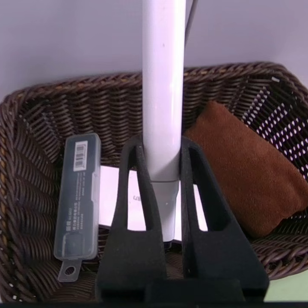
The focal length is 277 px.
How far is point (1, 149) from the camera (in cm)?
21.7
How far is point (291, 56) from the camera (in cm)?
29.3
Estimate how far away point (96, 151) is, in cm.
27.5
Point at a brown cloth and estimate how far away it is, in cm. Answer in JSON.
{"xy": [246, 170], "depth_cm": 25.6}
